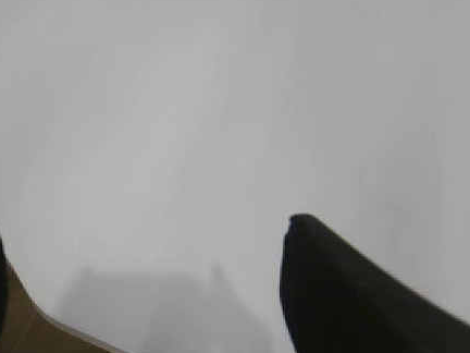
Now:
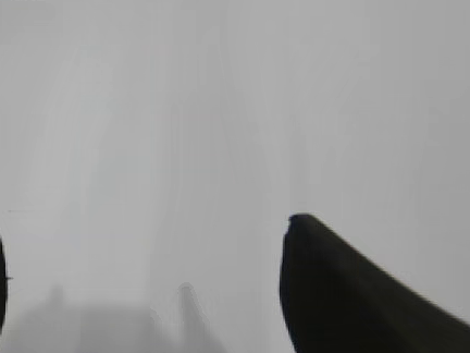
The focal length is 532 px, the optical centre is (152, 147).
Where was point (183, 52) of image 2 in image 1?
[325, 53]
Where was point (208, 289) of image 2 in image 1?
hidden
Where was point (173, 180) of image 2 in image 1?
[285, 183]
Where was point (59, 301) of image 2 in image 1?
[146, 272]
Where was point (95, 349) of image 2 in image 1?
[171, 328]
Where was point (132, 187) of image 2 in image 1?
[240, 180]
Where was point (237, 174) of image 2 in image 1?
[355, 194]
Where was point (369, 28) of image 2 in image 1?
out of view
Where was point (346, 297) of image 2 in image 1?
on the gripper
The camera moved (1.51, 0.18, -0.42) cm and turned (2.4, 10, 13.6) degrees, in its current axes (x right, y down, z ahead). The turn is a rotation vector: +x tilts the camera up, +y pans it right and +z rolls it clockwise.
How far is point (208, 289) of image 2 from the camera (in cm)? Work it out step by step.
Same point in image 1: hidden, so can't triangulate
Depth ≈ 29.8 cm
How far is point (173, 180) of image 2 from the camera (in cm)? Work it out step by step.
Same point in image 1: (285, 183)
Lens distortion: small
Without the rotation = (285, 183) rotated by (-2.4, -10, -13.6) degrees = (198, 183)
Parallax in x = 198 − 173 = 25 px
Pixels from centre = 198 − 152 = 46 px
Depth = (focal length × move right − pixels from centre × move ahead) ÷ parallax = (532 × 1.51 − 46 × (-0.42)) ÷ 25 = (803.32 − (-19.32)) ÷ 25 = 822.64 ÷ 25 = 32.9 cm
